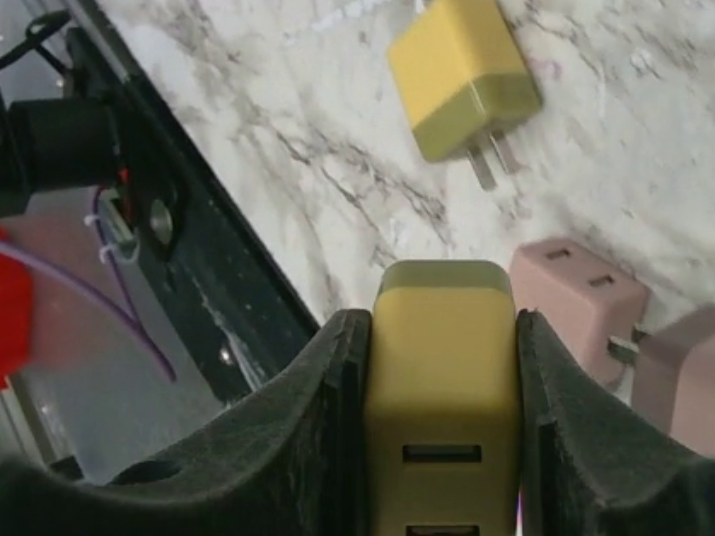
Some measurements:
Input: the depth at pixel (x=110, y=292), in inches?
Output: The depth is 25.4 in.
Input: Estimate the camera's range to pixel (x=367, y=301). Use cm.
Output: Roughly 35.0 cm from the viewpoint.
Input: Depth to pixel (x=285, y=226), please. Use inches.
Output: 15.6 in from the camera.
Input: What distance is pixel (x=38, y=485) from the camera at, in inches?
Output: Estimated at 1.5 in.
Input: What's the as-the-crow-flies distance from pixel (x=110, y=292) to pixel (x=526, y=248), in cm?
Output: I'd say 48.4 cm.
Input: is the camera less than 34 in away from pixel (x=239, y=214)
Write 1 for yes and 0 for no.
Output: 1
